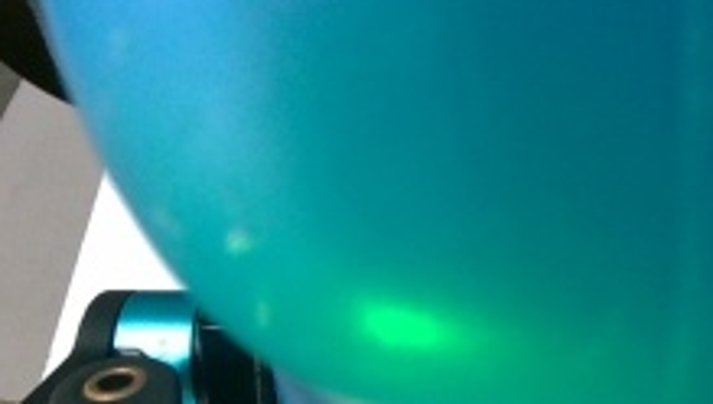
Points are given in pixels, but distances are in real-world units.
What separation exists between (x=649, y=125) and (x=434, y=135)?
0.01 m

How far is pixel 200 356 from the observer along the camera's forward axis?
0.09 meters

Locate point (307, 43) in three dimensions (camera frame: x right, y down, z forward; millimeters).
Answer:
(-3, -10, 47)

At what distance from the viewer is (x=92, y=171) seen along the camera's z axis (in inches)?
51.73

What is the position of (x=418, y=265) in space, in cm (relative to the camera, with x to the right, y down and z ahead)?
(0.5, 0.5, 5.2)

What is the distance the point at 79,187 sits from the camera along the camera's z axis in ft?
4.25

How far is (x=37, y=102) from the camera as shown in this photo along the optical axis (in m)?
1.45

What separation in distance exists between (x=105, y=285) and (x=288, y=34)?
0.28 meters

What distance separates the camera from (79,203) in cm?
126.9

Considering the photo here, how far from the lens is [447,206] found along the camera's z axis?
0.163 feet

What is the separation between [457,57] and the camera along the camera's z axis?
0.04 m

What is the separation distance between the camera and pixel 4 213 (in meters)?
1.27

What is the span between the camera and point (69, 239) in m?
1.22

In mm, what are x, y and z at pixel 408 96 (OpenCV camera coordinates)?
(4, -7, 47)

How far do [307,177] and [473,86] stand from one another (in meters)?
0.01
